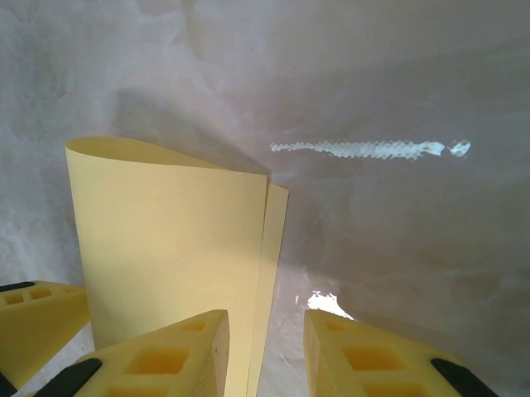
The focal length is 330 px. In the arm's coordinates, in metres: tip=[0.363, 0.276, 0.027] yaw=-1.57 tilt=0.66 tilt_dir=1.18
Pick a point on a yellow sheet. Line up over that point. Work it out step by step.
Yellow sheet: at (179, 231)
Going straight down, the gripper lands at: (297, 300)
Gap right in the image ≈ -0.038 m
Gap up in the image ≈ 0.021 m
Image right, in the arm's axes = (cos(yaw), sin(yaw)) = (cos(-1.57), sin(-1.57)) = (0.001, -1.000)
Image up, in the arm's axes = (-sin(yaw), cos(yaw)) = (1.000, 0.001)
Move = gap right * image right + gap up * image up = -0.038 * (0.001, -1.000) + 0.021 * (1.000, 0.001) = (0.021, 0.038) m
Goal = tip + move = (0.363, 0.276) + (0.021, 0.038) = (0.384, 0.314) m
Distance to move = sqrt(0.021^2 + 0.038^2) = 0.043 m
Lined up before the move (within 0.02 m)? 0.043 >= 0.02, so no
